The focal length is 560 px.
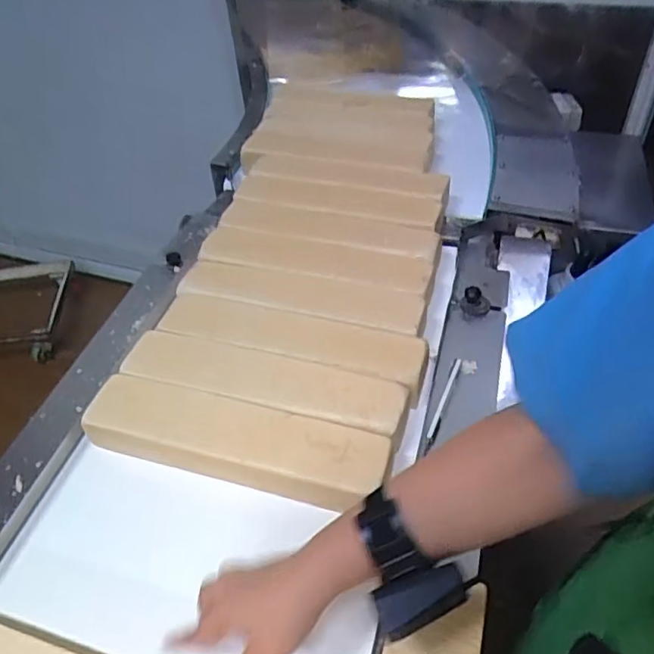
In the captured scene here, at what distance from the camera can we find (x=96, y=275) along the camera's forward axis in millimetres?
2239

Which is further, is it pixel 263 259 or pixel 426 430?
pixel 263 259

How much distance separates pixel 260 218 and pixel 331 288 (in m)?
0.213

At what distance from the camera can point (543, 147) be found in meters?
1.112

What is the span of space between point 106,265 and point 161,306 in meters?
1.520

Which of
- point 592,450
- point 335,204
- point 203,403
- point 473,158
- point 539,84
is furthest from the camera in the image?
point 539,84

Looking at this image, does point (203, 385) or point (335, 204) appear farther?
point (335, 204)

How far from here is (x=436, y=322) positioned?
81.5cm

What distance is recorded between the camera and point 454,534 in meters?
0.419

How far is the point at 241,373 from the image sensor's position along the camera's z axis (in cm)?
68.1

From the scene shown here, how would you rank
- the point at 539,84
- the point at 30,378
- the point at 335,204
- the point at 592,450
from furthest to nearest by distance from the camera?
1. the point at 30,378
2. the point at 539,84
3. the point at 335,204
4. the point at 592,450

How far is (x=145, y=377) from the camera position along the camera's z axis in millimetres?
691

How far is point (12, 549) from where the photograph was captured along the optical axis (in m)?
0.601

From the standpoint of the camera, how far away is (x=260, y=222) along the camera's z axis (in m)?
0.911

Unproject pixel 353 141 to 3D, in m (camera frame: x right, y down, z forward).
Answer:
(0.050, -0.357, 1.082)

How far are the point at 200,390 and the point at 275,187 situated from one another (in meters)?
0.451

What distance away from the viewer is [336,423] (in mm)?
630

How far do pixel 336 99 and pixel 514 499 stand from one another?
1.037m

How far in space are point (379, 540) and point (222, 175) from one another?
0.861 meters

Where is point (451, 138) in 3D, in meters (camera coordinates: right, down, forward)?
(0.257, -0.390, 1.160)

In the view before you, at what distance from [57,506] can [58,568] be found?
74 millimetres

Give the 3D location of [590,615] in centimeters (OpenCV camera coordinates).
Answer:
(21.1, 23.1, 44.9)
